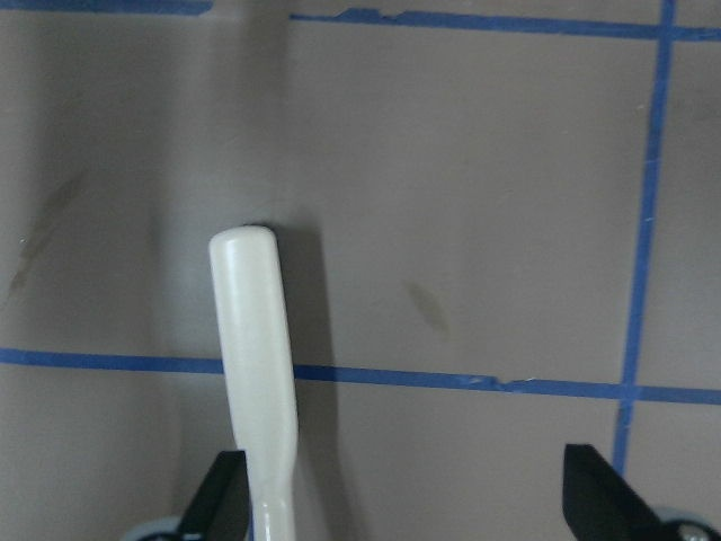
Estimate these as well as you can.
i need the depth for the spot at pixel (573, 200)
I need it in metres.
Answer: roughly 0.377 metres
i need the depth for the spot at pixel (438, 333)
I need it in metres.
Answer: roughly 0.382 metres
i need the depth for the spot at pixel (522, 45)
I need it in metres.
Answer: roughly 0.369 metres
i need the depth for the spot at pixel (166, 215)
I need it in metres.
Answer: roughly 0.383 metres
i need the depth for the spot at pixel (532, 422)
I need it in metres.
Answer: roughly 0.383 metres
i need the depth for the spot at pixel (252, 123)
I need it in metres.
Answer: roughly 0.380 metres
